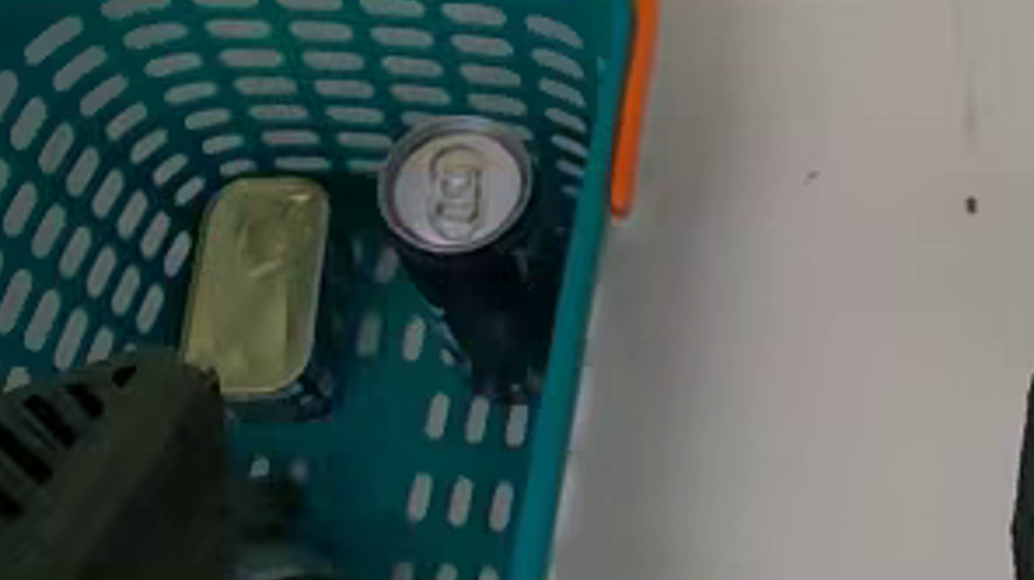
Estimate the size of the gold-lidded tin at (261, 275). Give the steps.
Physical size ≈ 10.5 cm
Edge pixels: (261, 179), (261, 417)
Size in the image = 417 − 179 = 238 px
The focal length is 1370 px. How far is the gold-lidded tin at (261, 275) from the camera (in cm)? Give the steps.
Depth = focal length × physical size / size in the image = 1370 × 10.5 / 238 = 60.4 cm
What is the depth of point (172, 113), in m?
0.587
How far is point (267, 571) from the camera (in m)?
0.507
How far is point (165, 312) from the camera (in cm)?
60.9
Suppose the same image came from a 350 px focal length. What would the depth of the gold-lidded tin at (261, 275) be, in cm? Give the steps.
Depth = focal length × physical size / size in the image = 350 × 10.5 / 238 = 15.4 cm
